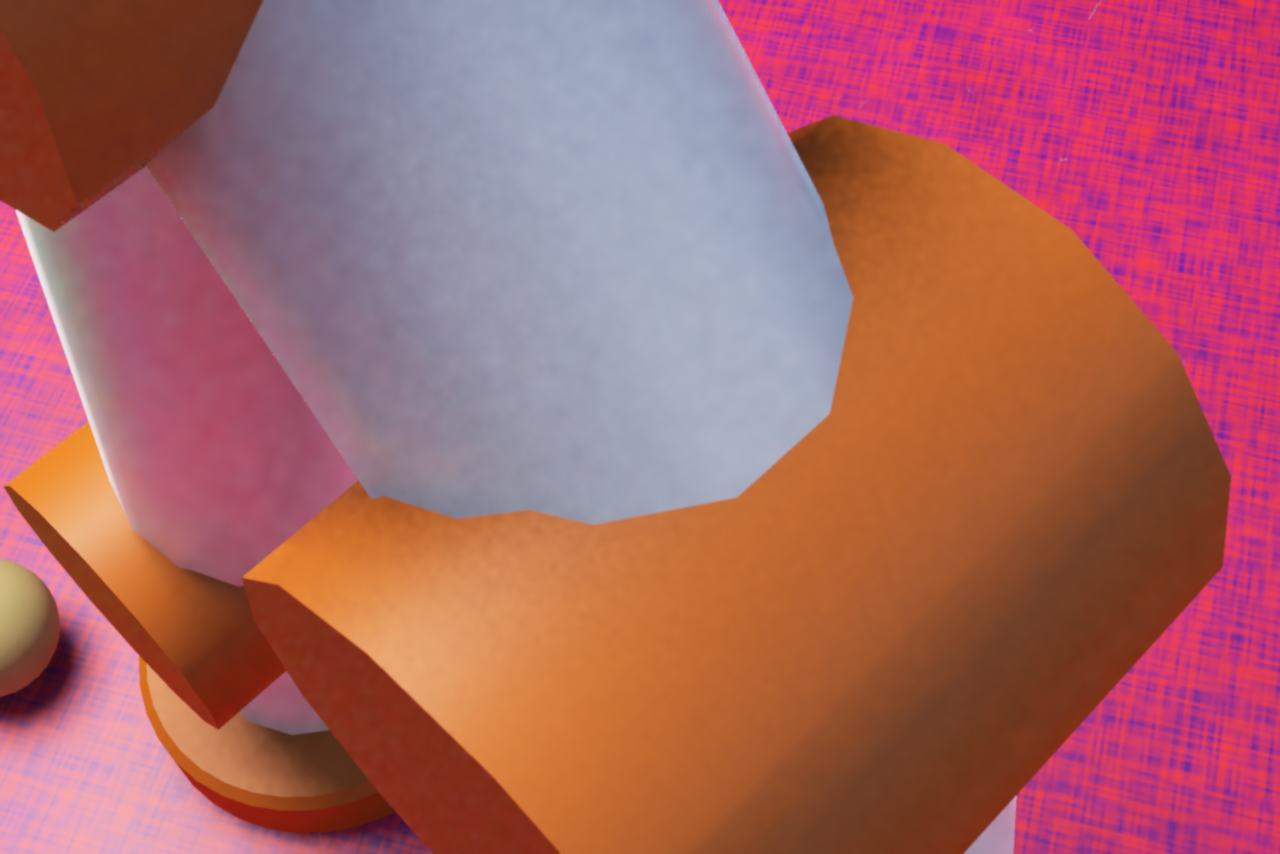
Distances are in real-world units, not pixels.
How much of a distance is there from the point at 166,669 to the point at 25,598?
0.500ft

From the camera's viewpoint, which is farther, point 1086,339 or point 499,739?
point 1086,339

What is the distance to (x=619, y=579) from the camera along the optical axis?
0.751ft

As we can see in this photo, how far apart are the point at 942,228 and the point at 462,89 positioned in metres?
0.080

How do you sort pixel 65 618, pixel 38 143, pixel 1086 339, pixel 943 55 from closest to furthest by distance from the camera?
1. pixel 38 143
2. pixel 1086 339
3. pixel 65 618
4. pixel 943 55

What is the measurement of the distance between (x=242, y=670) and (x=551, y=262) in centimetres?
37.1

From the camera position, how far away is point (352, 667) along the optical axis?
241mm

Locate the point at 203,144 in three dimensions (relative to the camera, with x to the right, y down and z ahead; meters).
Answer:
(-0.054, -0.035, 0.218)

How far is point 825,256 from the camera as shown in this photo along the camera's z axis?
9.71 inches

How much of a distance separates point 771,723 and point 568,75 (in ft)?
0.282

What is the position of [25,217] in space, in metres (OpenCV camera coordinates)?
(-0.117, -0.040, 0.337)

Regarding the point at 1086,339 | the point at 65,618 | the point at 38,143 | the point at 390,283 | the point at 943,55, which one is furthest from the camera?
the point at 943,55

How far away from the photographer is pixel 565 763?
219mm

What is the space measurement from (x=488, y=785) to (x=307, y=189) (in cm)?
7.8

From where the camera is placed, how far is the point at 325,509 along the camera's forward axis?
0.878 ft

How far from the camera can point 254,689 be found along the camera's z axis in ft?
1.893

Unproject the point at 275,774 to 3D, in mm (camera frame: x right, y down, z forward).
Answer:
(-138, 132, 671)

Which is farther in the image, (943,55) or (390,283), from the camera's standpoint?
(943,55)

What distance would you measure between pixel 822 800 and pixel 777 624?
0.079ft

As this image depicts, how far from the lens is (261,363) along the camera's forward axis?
369mm

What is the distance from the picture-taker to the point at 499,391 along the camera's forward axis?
0.741 ft

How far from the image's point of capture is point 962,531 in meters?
0.240
